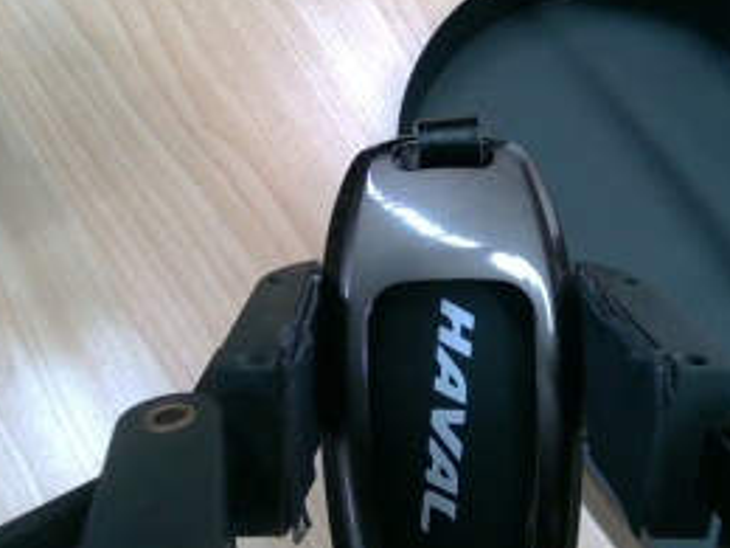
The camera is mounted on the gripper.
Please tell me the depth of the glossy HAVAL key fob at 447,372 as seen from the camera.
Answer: About 81 millimetres.
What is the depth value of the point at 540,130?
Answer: I'd say 240 millimetres.
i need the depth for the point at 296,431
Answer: The depth is 74 millimetres.
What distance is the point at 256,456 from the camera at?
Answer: Close to 70 millimetres.
